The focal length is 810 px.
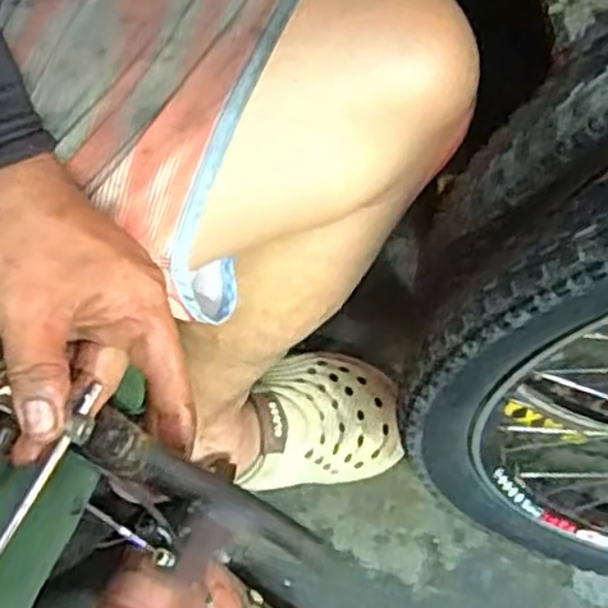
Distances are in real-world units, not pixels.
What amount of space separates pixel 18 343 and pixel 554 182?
26.7cm

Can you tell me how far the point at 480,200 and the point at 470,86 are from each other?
0.239ft

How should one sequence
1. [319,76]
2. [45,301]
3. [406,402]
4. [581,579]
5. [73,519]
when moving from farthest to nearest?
[581,579]
[73,519]
[406,402]
[319,76]
[45,301]

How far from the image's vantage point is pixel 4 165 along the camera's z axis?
36.9 cm

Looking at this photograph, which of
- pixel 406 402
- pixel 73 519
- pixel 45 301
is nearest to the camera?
pixel 45 301

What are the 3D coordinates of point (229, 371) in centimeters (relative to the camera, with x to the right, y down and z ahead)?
(-5.3, 4.7, 59.5)

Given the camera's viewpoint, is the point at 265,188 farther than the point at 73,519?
No

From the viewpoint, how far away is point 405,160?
460mm

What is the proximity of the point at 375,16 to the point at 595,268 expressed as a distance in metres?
0.175

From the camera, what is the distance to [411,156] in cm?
46.0

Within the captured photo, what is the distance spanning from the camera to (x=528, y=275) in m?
0.375

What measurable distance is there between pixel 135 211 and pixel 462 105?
19.6 cm

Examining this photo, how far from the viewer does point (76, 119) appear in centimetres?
41.3

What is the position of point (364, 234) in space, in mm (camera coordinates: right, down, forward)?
(38, -44, 501)

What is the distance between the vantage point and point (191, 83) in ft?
1.343

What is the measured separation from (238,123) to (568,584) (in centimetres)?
59.3

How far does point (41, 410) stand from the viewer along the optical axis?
37.5cm

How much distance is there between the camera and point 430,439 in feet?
1.740

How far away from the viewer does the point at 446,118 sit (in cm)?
45.0

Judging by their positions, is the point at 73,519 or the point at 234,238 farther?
the point at 73,519

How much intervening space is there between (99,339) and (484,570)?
545 millimetres

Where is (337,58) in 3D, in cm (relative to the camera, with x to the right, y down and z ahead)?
(1.7, -12.8, 40.6)
